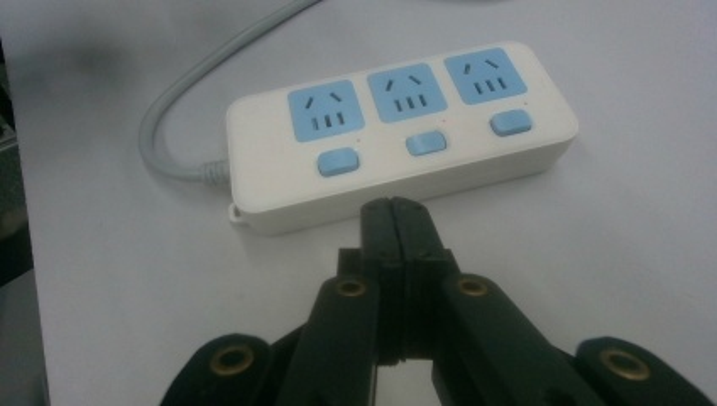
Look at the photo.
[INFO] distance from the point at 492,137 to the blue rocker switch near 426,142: 0.031m
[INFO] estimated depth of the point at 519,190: 0.192m
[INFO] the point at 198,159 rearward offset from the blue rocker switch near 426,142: 0.039m
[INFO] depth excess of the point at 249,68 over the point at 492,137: 0.070m
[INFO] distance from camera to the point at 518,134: 0.173m
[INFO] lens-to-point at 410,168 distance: 0.167m
